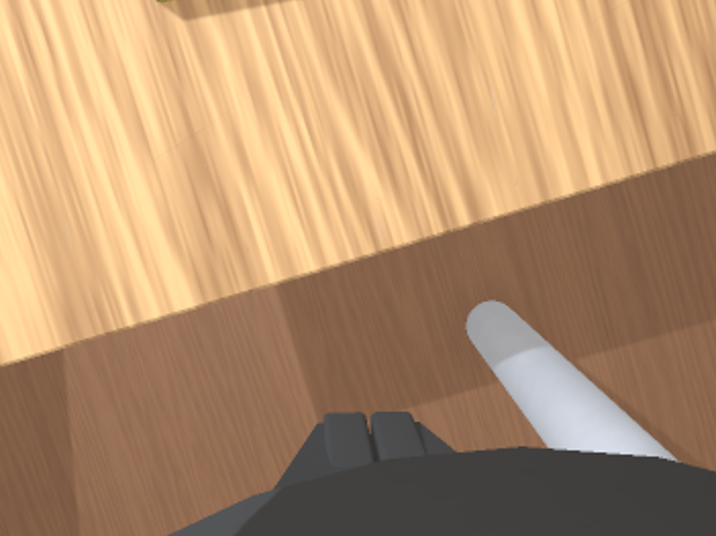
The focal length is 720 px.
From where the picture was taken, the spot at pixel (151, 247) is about 0.404 metres away.
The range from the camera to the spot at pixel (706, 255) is 1.306 metres.
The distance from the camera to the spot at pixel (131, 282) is 0.407 metres.
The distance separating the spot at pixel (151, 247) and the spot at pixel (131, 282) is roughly 0.023 metres.
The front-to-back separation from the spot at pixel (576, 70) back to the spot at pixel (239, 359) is 0.910 metres.
